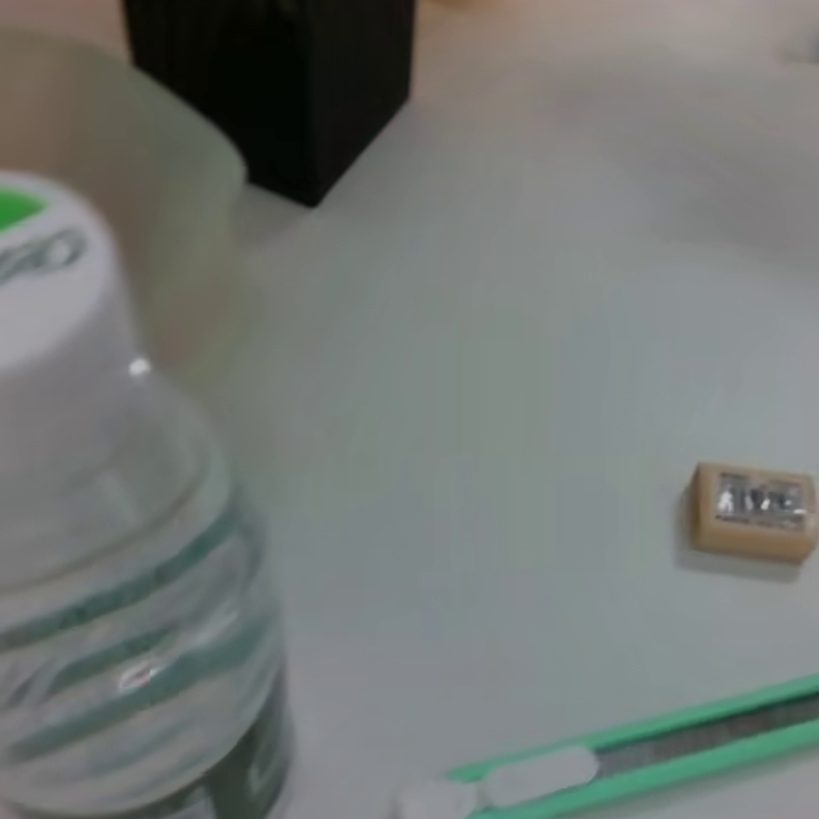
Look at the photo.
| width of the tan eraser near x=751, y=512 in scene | 34mm |
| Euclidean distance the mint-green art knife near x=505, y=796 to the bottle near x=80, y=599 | 142mm |
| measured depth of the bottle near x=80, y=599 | 152mm |
